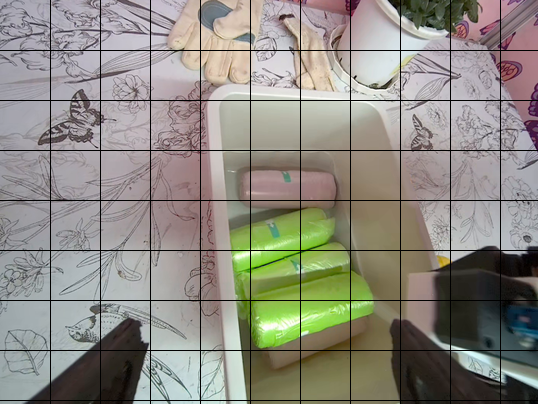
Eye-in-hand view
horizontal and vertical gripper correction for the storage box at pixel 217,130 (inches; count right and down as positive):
(-1.9, -1.0)
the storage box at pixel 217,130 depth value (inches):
9.4
